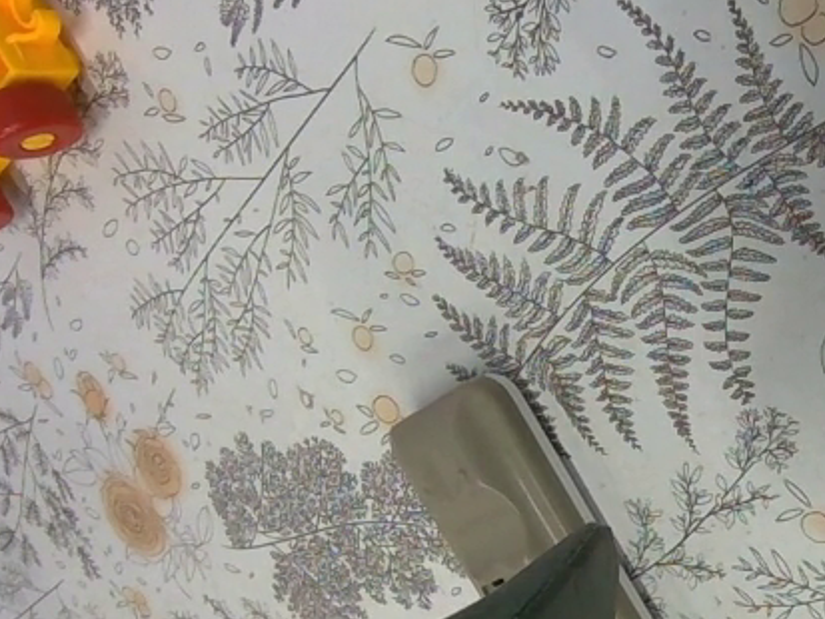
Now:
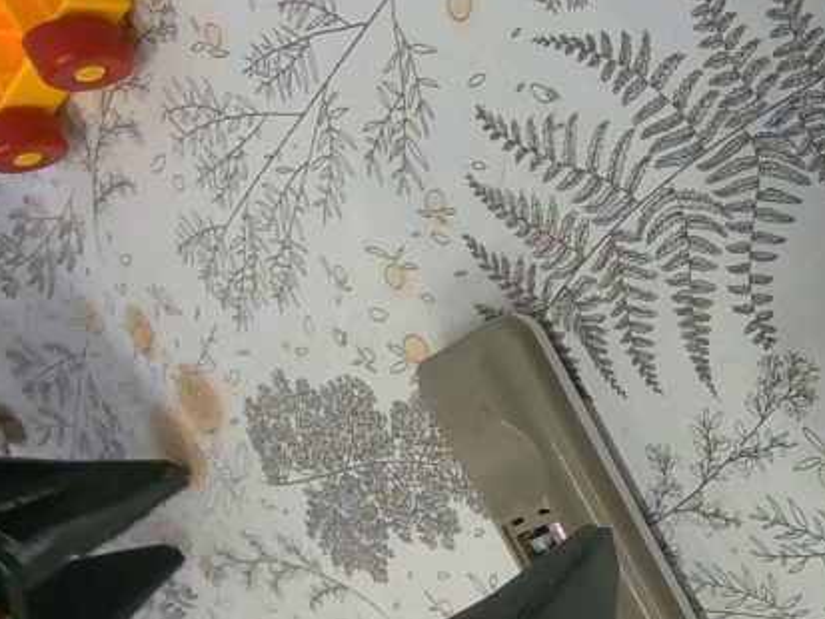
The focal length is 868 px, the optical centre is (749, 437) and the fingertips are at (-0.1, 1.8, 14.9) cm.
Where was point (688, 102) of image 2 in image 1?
[659, 165]
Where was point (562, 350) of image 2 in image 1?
[538, 408]
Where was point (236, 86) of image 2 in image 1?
[193, 151]
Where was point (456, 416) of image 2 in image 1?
[431, 476]
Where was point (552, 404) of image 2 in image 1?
[529, 461]
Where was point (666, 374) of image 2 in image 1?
[644, 430]
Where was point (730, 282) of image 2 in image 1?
[706, 339]
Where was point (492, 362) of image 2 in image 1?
[466, 421]
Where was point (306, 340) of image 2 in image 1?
[271, 402]
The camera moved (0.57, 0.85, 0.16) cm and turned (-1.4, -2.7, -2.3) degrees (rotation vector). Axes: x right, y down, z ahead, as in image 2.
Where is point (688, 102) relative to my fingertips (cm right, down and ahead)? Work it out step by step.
Match in image 1: (659, 165)
Lens distortion: small
With the camera's turn undone = (659, 165) rotated by (1.4, 2.7, 2.3) degrees = (711, 140)
Parallax in y = 140 - 102 = 38 px
Pixels from centre = 140 - 437 = -297 px
Depth = (focal length * move down - pixels from centre * move ahead) / parallax = (868 * 0.85 - (-297) * 0.16) / 38 = (737.8 - (-47.52)) / 38 = 785.32 / 38 = 20.7 cm
Right of the camera = (x - centre x) * depth / focal length = (688 - 749) * 20.7 / 868 = -1.5 cm
Down from the camera = (y - centre y) * depth / focal length = (102 - 437) * 20.7 / 868 = -8.0 cm
Offset = (right, down, depth) - fingertips = (-1.5, -8.0, 20.7) - (-0.1, 1.8, 14.9) = (-1.4, -9.8, 5.8) cm
If I closed now, would that point be between the fingertips? no
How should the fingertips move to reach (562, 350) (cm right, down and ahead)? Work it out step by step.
Match in image 1: (538, 408)
Lens distortion: small
With the camera's turn undone = (538, 408) rotated by (1.4, 2.7, 2.3) degrees = (582, 380)
Parallax in y = 380 - 350 = 30 px
Pixels from centre = 380 - 437 = -57 px
Depth = (focal length * move down - pixels from centre * move ahead) / parallax = (868 * 0.85 - (-57) * 0.16) / 30 = (737.8 - (-9.12)) / 30 = 746.92 / 30 = 24.9 cm
Right of the camera = (x - centre x) * depth / focal length = (562 - 749) * 24.9 / 868 = -5.4 cm
Down from the camera = (y - centre y) * depth / focal length = (350 - 437) * 24.9 / 868 = -2.5 cm
Offset = (right, down, depth) - fingertips = (-5.4, -2.5, 24.9) - (-0.1, 1.8, 14.9) = (-5.3, -4.3, 10.0) cm
If I closed now, would that point be between the fingertips? no
